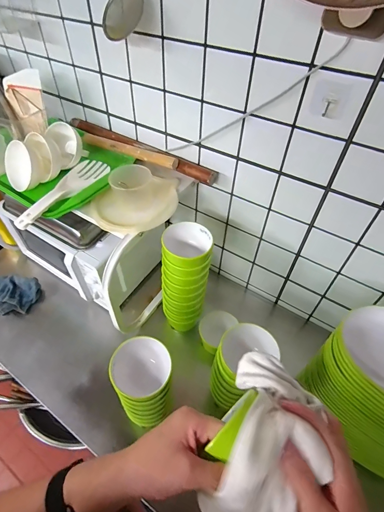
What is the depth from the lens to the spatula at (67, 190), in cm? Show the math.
Edge pixels: (14, 223), (103, 162)
Physical size across the line of sight ≈ 25.1 cm
Apparent size = √((103 - 14)² + (223 - 162)²) = 108 px
Focal length ≈ 300 px
Distance = focal length · physical size / apparent size = 300 · 25.1 / 108 = 69.7 cm
